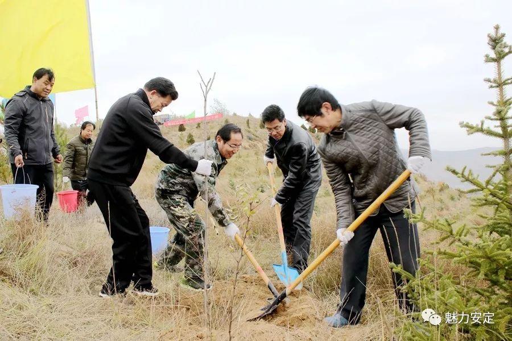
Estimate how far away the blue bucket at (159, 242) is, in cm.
453.5
